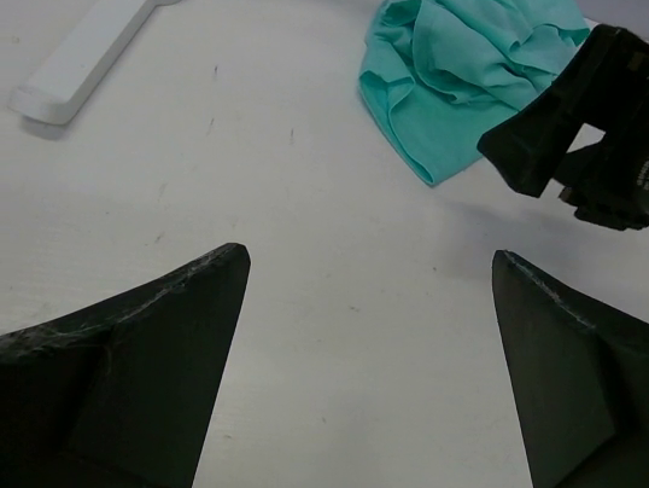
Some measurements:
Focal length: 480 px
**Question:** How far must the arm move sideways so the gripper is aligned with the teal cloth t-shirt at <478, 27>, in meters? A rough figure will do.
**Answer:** 0.09 m right, approximately.

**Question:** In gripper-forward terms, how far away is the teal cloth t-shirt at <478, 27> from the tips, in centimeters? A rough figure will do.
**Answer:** 35 cm in the pointing direction.

